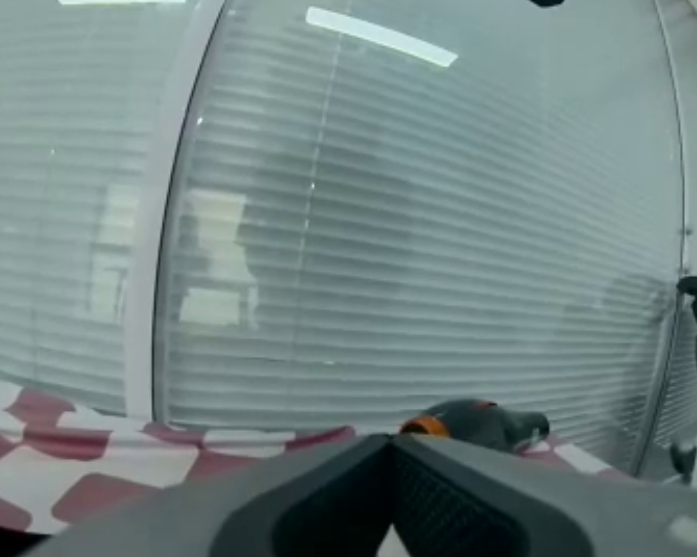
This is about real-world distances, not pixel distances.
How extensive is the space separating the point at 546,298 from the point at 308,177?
413 mm

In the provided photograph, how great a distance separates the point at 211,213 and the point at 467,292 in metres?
0.345

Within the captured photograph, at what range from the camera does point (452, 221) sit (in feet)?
1.342

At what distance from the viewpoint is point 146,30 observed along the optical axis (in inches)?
11.53

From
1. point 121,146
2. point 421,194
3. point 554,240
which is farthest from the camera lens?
point 554,240

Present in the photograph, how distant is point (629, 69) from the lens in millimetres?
482

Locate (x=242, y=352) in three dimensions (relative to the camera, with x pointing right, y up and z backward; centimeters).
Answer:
(-12.6, -8.7, -36.1)

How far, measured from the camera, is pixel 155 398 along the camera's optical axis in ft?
1.059

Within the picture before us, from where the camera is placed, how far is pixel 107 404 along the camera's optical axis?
316 millimetres

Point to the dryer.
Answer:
(475, 420)

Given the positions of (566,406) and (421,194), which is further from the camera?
(566,406)

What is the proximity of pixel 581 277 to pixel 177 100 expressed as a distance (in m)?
0.661

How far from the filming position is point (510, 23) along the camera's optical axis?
0.405m

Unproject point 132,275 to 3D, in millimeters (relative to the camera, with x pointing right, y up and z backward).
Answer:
(-233, 4, -309)

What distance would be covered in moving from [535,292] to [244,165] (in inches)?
18.05

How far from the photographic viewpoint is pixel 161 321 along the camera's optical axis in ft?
1.083

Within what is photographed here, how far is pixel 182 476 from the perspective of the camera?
0.816ft

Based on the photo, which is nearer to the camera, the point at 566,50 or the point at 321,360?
the point at 321,360
